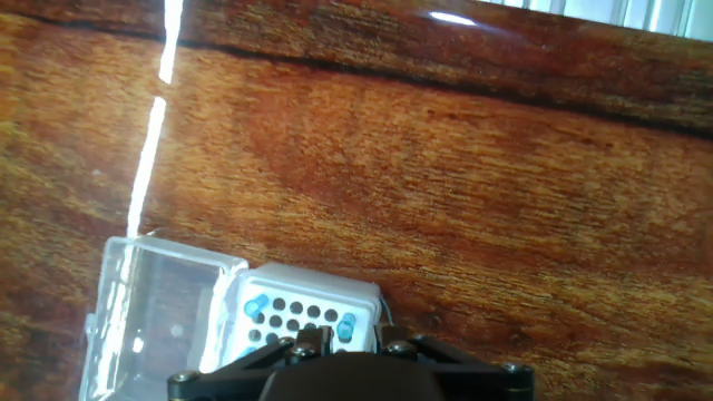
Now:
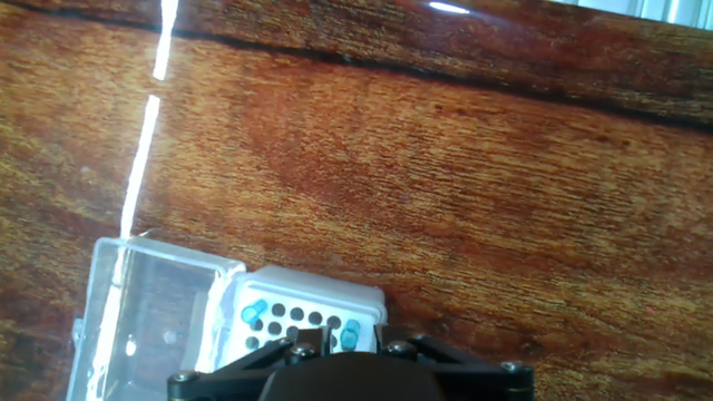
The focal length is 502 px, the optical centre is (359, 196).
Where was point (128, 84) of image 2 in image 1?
[137, 91]
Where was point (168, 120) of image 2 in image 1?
[175, 126]
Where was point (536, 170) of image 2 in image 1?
[523, 171]
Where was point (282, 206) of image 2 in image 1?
[283, 206]
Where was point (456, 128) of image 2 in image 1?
[447, 132]
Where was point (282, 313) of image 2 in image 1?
[282, 307]
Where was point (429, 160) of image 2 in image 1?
[422, 162]
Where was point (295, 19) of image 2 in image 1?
[295, 30]
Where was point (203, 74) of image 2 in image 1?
[207, 81]
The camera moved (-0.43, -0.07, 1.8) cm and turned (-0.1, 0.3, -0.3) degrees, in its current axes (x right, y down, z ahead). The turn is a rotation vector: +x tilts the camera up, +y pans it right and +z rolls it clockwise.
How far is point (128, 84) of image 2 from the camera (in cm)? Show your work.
Match in image 1: (137, 91)
Lens distortion: small
Corrected for the turn = (137, 91) rotated by (0.1, -0.3, 0.3) degrees = (134, 89)
Parallax in x = 134 − 128 = 6 px, too small to triangulate
Estimated depth ≈ 34.2 cm
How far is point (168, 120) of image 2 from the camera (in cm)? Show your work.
Match in image 1: (175, 126)
Lens distortion: small
Corrected for the turn = (175, 126) rotated by (0.1, -0.3, 0.3) degrees = (172, 124)
Parallax in x = 172 − 168 = 4 px, too small to triangulate
Estimated depth ≈ 34.1 cm
